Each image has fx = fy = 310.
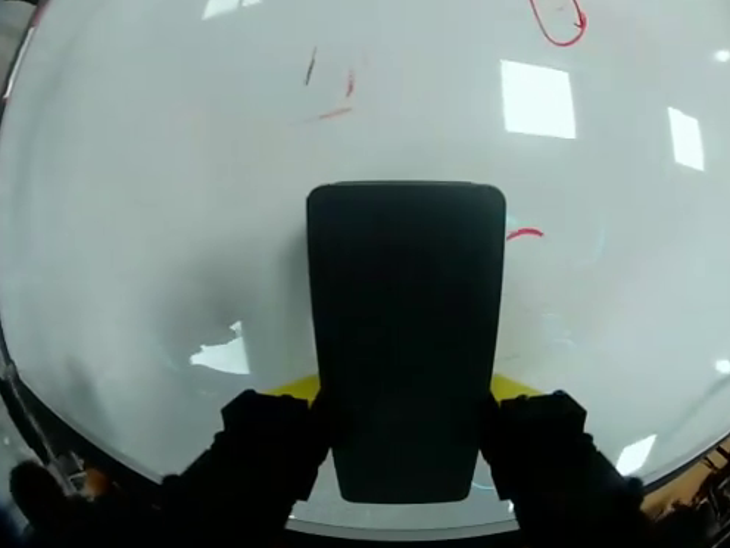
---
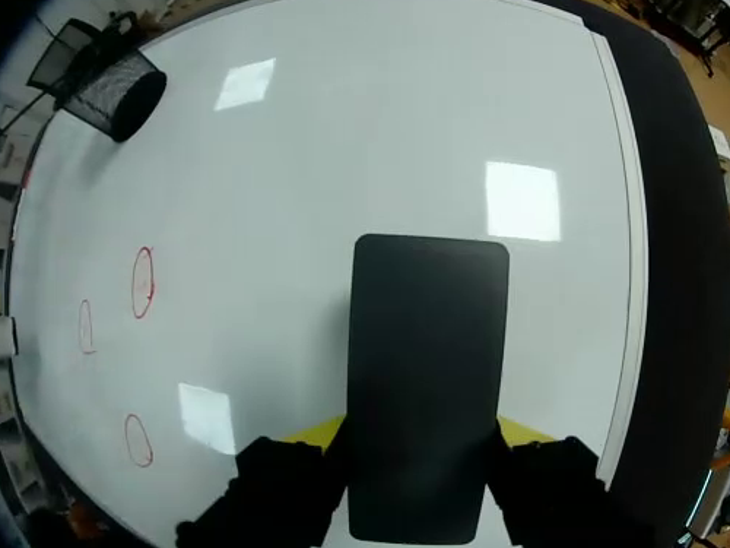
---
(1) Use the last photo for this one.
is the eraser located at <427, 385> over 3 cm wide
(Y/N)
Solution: Y
